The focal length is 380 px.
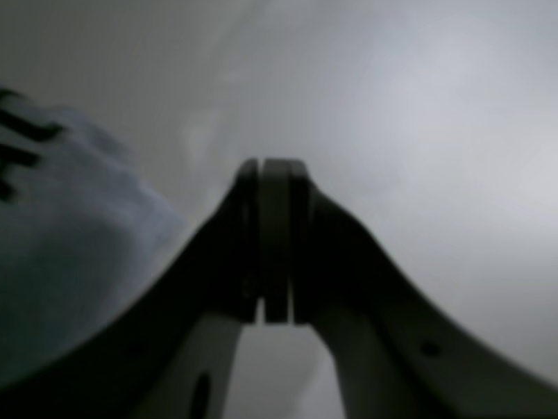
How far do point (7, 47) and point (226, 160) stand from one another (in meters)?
0.12

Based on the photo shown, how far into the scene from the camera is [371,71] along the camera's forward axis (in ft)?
0.67

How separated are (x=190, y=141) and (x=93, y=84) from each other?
0.06 meters

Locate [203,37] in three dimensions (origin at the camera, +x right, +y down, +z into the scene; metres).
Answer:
(-0.039, -0.089, 0.199)

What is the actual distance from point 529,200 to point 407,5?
0.413 ft

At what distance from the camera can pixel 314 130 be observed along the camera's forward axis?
0.648 feet

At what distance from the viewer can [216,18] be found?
0.20 m

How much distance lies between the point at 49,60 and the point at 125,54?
3.6 centimetres

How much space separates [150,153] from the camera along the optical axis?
18.9 centimetres

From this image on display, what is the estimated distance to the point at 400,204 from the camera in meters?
0.20

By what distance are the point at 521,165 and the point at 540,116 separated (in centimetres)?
3.2

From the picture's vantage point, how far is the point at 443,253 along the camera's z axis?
0.641 ft

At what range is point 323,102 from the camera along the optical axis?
0.20 m

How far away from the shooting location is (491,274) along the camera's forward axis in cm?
19.6

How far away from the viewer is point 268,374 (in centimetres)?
18.0

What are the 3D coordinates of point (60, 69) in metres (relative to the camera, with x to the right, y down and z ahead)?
(-0.108, -0.069, 0.190)

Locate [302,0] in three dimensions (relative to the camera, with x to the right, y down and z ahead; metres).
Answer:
(0.013, -0.113, 0.207)

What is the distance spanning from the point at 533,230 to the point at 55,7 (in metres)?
0.27
